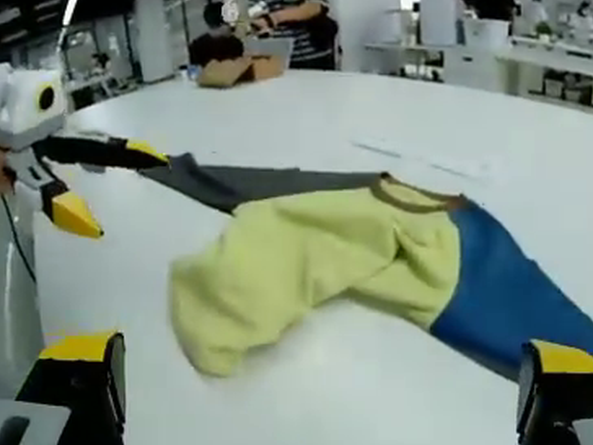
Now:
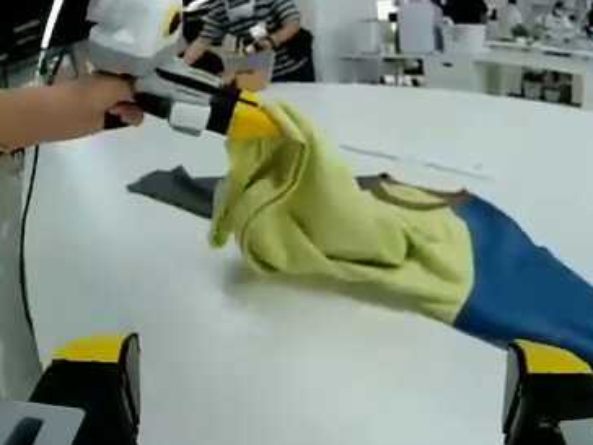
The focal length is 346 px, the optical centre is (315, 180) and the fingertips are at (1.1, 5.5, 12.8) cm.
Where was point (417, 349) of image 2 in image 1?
[397, 354]
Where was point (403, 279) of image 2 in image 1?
[387, 282]
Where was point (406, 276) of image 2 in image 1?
[391, 278]
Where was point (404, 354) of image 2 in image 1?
[379, 357]
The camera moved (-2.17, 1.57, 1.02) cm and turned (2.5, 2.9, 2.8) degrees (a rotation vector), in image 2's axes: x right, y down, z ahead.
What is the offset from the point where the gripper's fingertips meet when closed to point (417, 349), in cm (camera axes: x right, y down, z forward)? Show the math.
In image 1: (397, 354)
Lens distortion: too large to triangulate
Estimated depth ≈ 21.4 cm
Right of the camera ≈ 7.1 cm
Down from the camera ≈ 11.9 cm
Offset = (right, down, depth) − fingertips = (7.1, 11.9, 21.4) − (1.1, 5.5, 12.8) = (6.0, 6.4, 8.6) cm
Would the fingertips close on that exact spot? no
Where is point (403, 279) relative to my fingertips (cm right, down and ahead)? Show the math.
In image 1: (387, 282)
Lens distortion: small
With the camera's turn undone = (387, 282) rotated by (-2.5, -2.9, -2.8) degrees = (375, 294)
Parallax in x = 375 − 403 = -28 px
Pixels from centre = 375 − 315 = 60 px
Depth = (focal length × move right − pixels from centre × move ahead) ÷ parallax = (346 × (-2.17) − 60 × 1.02) ÷ (-28) = (-750.82 − 61.2) ÷ (-28) = -812.02 ÷ (-28) = 29.0 cm
Right of the camera ≈ 7.7 cm
Down from the camera ≈ 8.8 cm
Offset = (right, down, depth) − fingertips = (7.7, 8.8, 29.0) − (1.1, 5.5, 12.8) = (6.6, 3.3, 16.2) cm
Would the fingertips close on that exact spot? no
